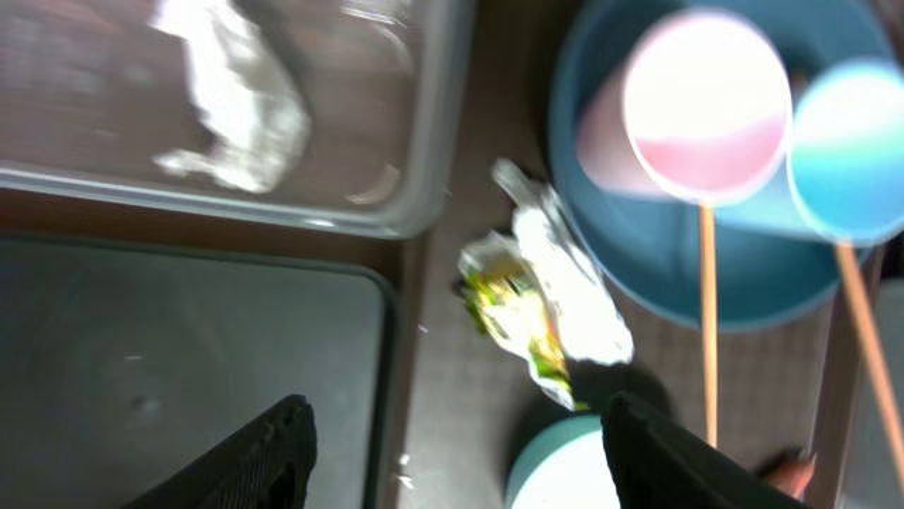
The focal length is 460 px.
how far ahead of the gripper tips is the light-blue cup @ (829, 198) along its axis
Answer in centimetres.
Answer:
14.5cm
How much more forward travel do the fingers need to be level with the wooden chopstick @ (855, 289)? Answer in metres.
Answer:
0.134m
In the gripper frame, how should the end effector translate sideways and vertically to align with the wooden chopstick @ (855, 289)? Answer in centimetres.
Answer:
20.9cm right and 4.8cm down
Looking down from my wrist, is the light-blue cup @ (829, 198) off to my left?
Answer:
No
